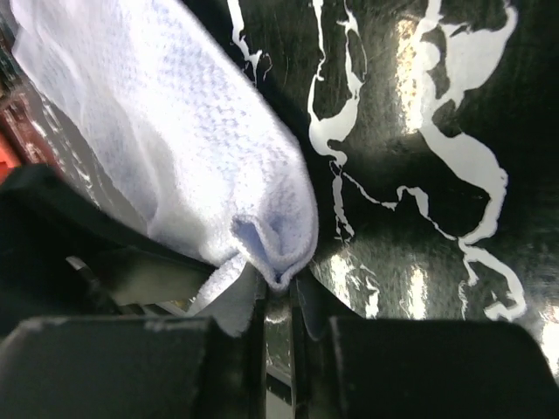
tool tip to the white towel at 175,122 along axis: 0.05 metres.
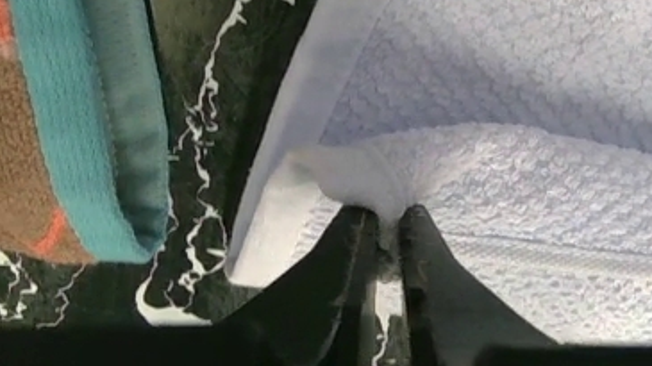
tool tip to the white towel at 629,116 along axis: 0.04 metres.
